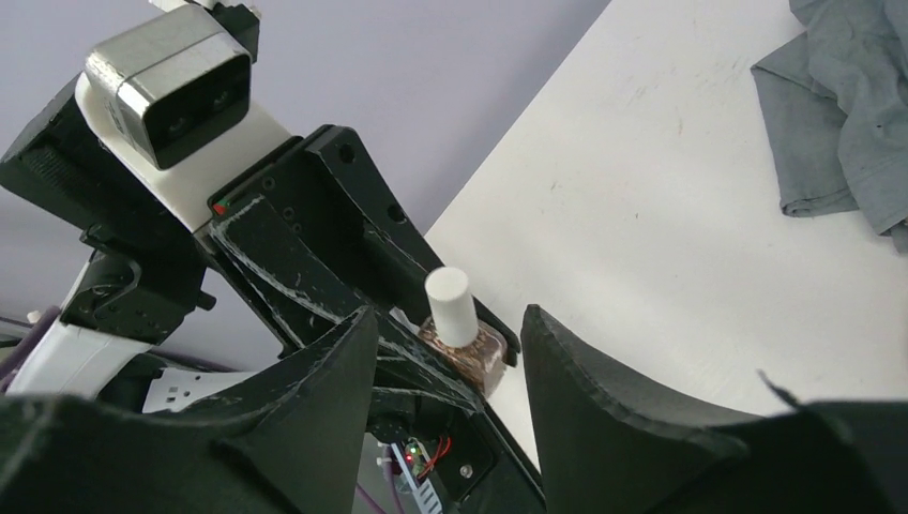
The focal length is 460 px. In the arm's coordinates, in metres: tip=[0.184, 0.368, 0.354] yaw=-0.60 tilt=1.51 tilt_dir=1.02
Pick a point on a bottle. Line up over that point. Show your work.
Bottle: pixel (465, 339)
Spot straight below the gripper: (730, 469)
Gap right in the picture ~ -0.014 m
Gap up in the picture ~ 0.005 m
Picture right, in the arm's axes = (cos(yaw), sin(yaw)) = (cos(-0.60), sin(-0.60)) = (0.825, -0.565)
Picture up, in the arm's axes = (-sin(yaw), cos(yaw)) = (0.565, 0.825)
Move = gap right * picture right + gap up * picture up = -0.014 * (0.825, -0.565) + 0.005 * (0.565, 0.825) = (-0.009, 0.012) m
Target = tip + move = (0.184, 0.368) + (-0.009, 0.012) = (0.175, 0.380) m
Distance to move = sqrt((-0.009)**2 + 0.012**2) = 0.015 m
Lined up to begin with (within 0.02 m)? 0.015 < 0.02, so yes
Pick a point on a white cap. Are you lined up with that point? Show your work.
White cap: pixel (452, 305)
Spot straight below the gripper: (730, 469)
Gap right in the picture ~ -0.004 m
Gap up in the picture ~ 0.007 m
Picture right, in the arm's axes = (cos(yaw), sin(yaw)) = (cos(-0.60), sin(-0.60)) = (0.825, -0.565)
Picture up, in the arm's axes = (-sin(yaw), cos(yaw)) = (0.565, 0.825)
Move = gap right * picture right + gap up * picture up = -0.004 * (0.825, -0.565) + 0.007 * (0.565, 0.825) = (0.001, 0.008) m
Target = tip + move = (0.184, 0.368) + (0.001, 0.008) = (0.185, 0.376) m
Distance to move = sqrt(0.001**2 + 0.008**2) = 0.008 m
Lined up (within 0.02 m)? 0.008 < 0.02, so yes
